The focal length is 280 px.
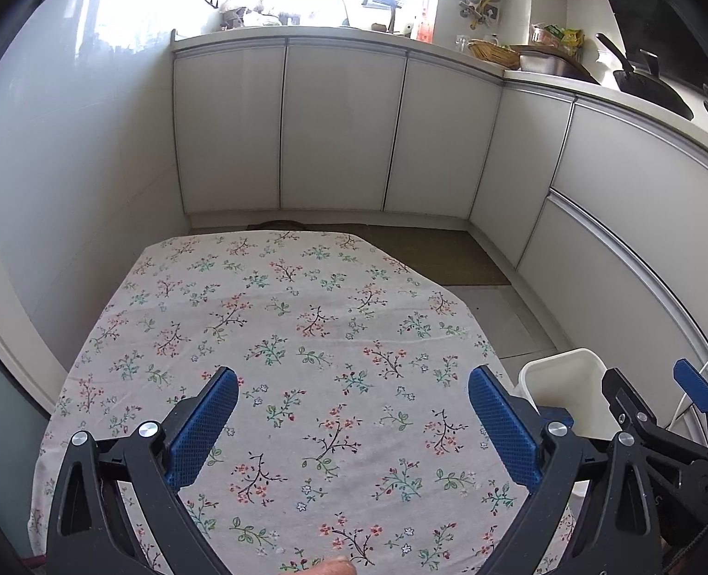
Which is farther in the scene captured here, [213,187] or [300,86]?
[213,187]

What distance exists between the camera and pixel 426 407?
29.2 centimetres

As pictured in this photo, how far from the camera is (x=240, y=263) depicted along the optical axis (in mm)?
441

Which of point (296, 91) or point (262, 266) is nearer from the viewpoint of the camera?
point (262, 266)

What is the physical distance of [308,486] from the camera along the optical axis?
0.212m

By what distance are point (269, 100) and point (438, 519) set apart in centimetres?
106.5

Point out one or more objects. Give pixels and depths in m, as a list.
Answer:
- floral tablecloth [286,336]: 0.351 m
- white bin [563,382]: 0.385 m

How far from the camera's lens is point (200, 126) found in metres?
0.759

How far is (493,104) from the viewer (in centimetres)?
83.6

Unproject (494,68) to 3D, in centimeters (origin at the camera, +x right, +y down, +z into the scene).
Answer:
(52.0, -81.6, 72.6)

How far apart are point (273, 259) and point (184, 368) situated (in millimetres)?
234

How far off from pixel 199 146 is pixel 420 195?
860mm

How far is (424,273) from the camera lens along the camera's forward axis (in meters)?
0.944

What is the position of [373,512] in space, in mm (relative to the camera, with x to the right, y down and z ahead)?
(17, 202, 197)

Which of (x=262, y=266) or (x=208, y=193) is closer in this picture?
(x=262, y=266)

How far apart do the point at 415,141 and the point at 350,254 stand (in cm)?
67.3

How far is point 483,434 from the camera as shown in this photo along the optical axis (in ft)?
0.870

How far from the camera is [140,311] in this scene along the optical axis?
336 millimetres
